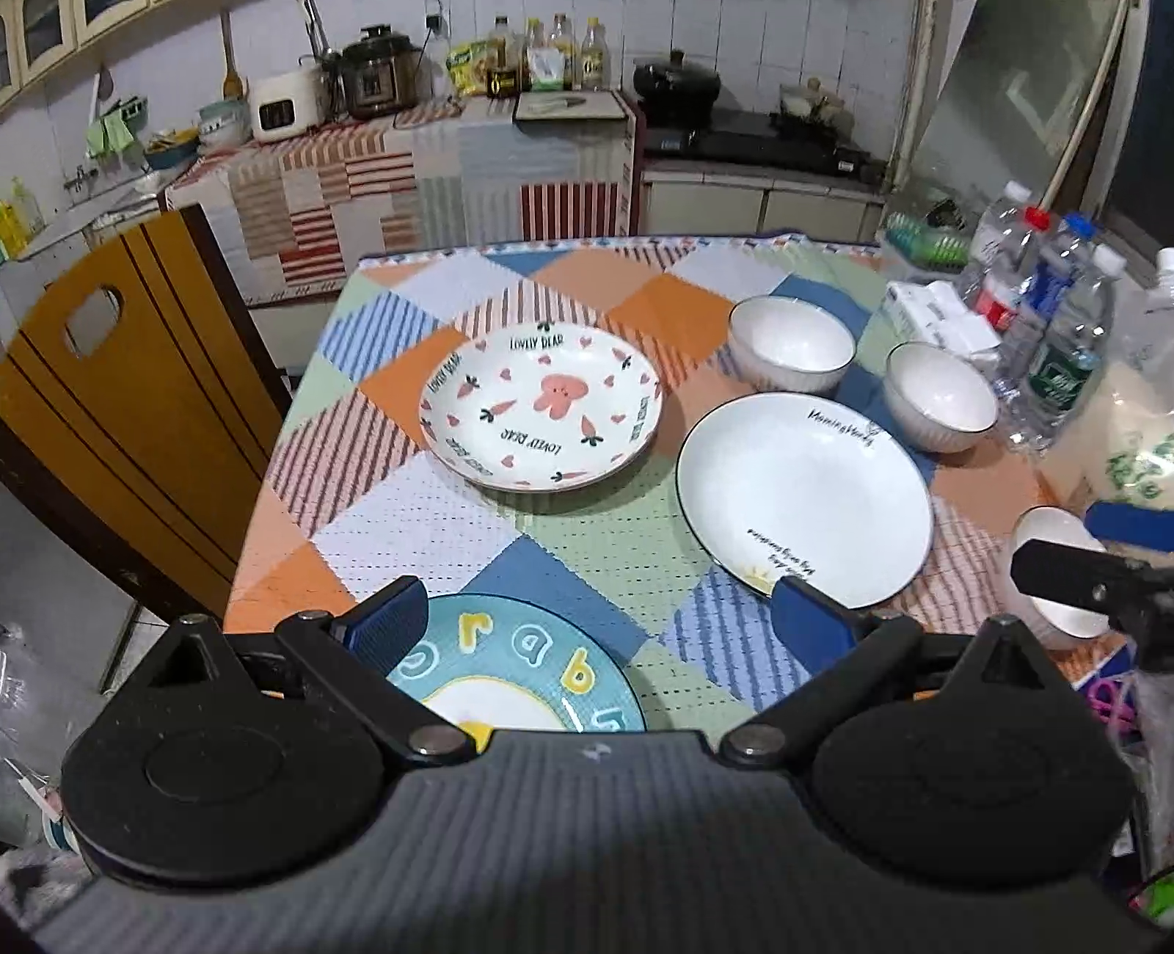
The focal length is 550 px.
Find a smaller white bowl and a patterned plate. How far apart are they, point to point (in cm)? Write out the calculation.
Smaller white bowl: pixel (943, 405), depth ~ 44.0 cm
Patterned plate: pixel (544, 405), depth ~ 45.7 cm
Difference in the image plane ~ 37.4 cm
Depth difference = 45.7 - 44.0 = 1.7 cm
Straight-line distance = sqrt(difference in the image plane**2 + depth difference**2) = sqrt(37.4**2 + 1.7**2) = 37.4 cm
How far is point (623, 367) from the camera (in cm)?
47.1
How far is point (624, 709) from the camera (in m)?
0.27
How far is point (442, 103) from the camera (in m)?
1.24
